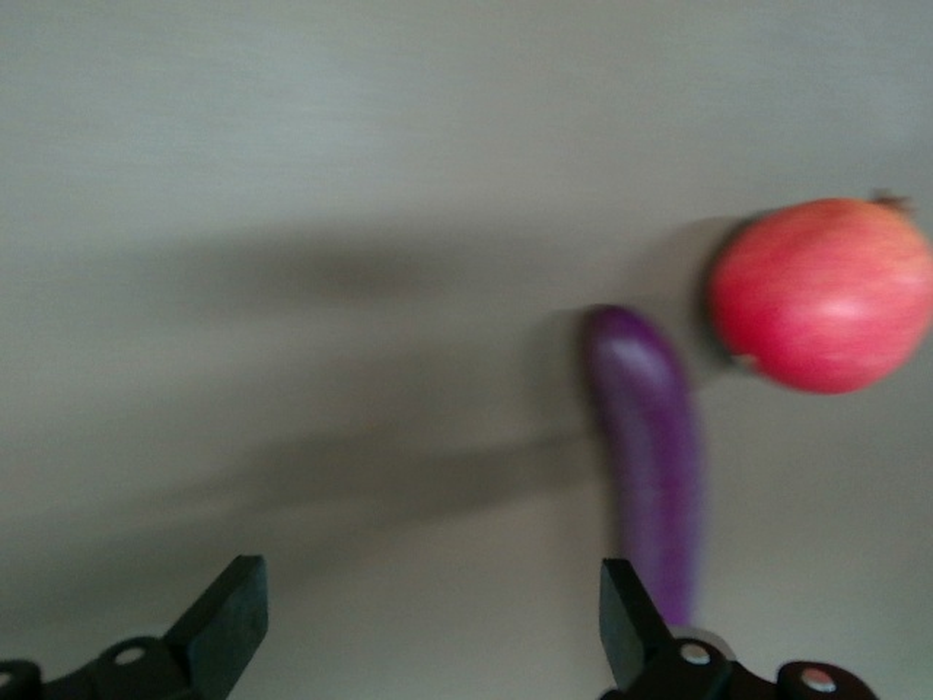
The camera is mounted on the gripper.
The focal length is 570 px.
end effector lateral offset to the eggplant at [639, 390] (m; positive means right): 0.078
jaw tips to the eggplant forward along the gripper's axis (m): 0.068
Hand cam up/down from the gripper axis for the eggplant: up
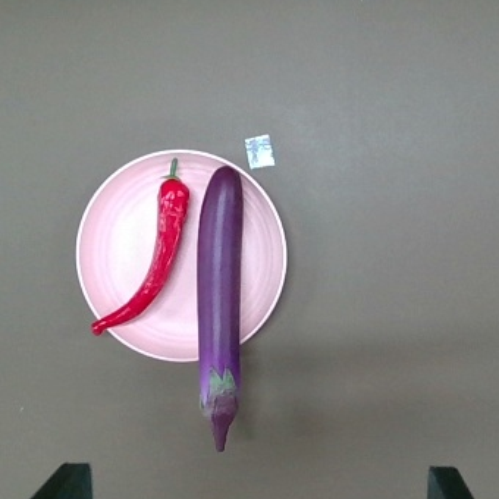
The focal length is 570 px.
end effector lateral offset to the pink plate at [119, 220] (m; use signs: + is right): -0.163
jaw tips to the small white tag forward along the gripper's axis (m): 0.398
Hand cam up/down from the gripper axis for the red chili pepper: up
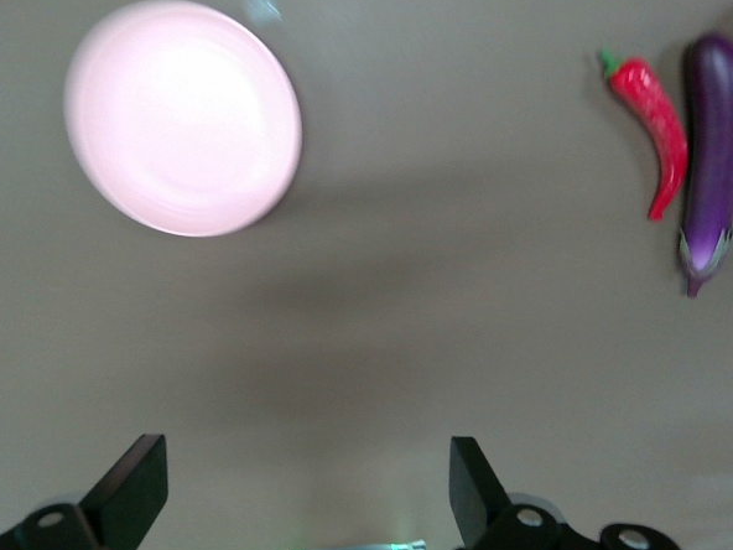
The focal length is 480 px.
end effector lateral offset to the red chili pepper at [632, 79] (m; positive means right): 0.263
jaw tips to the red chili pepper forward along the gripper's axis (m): 0.268
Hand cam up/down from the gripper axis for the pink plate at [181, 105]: up
